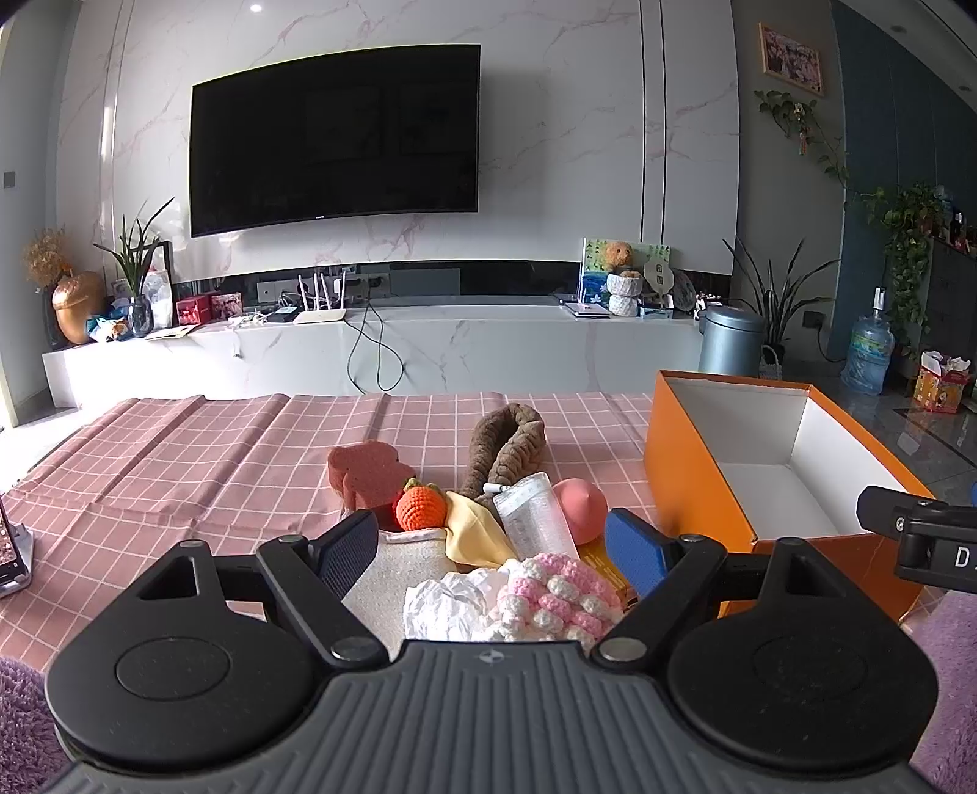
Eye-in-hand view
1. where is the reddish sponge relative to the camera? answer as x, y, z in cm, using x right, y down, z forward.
(-12.1, 6.3, 43.2)
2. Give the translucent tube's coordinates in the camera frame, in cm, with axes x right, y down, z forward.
(3.0, 7.9, 33.6)
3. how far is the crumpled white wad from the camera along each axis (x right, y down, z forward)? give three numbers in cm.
(-3.0, 13.0, 28.7)
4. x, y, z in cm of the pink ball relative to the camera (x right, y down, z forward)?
(6.7, 6.9, 33.1)
